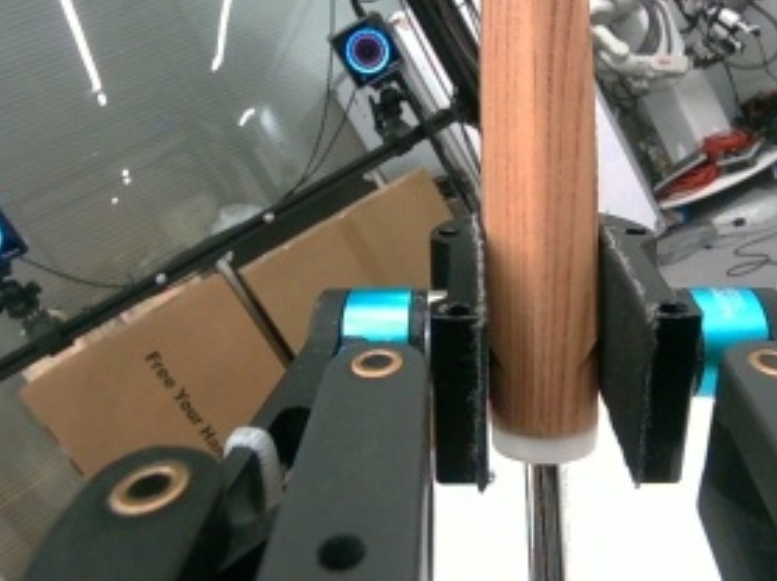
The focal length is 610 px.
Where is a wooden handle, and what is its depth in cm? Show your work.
Location: (535, 60)
Edges: (486, 175), (595, 172)
Size in the image = √((595 − 486)² + (175 − 172)²) = 109 px
Real size ≈ 1.7 cm
Depth = focal length × real size ÷ size in the image = 610 × 1.7 ÷ 109 = 9.5 cm
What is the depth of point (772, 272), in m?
2.06
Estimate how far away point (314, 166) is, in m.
2.79
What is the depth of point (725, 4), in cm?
287.2
